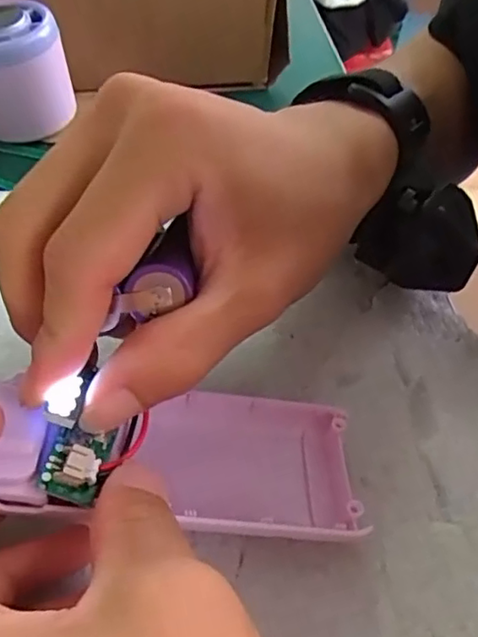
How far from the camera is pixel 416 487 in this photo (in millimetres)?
187

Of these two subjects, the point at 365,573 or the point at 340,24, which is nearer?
the point at 365,573

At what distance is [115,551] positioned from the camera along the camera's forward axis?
0.383ft

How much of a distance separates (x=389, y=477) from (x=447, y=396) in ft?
0.137

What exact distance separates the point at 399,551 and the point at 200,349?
0.272 ft

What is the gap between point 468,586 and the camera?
0.541 feet

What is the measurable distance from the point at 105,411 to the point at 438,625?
103mm

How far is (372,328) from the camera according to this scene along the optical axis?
0.236 metres

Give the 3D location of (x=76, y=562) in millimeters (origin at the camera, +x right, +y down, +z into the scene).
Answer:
(-41, 61, 151)

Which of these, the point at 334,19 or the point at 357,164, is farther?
the point at 334,19

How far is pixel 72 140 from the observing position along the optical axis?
14.5 centimetres

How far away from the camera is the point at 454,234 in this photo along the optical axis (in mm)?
216

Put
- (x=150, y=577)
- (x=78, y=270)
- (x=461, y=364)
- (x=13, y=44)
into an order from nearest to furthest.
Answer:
(x=150, y=577)
(x=78, y=270)
(x=461, y=364)
(x=13, y=44)

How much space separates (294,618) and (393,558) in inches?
1.32

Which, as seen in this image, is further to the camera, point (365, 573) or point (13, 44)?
point (13, 44)

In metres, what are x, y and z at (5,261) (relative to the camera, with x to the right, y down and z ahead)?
(-0.059, -0.014, 0.151)

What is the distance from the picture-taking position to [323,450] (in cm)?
18.6

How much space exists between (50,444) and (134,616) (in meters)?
0.070

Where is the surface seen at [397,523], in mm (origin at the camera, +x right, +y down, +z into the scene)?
(47, 61, 178)

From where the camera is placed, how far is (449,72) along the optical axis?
28.5 centimetres

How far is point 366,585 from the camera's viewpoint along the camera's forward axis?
0.541 feet

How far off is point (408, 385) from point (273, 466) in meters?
0.062

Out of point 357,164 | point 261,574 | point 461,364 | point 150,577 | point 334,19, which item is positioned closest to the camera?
point 150,577
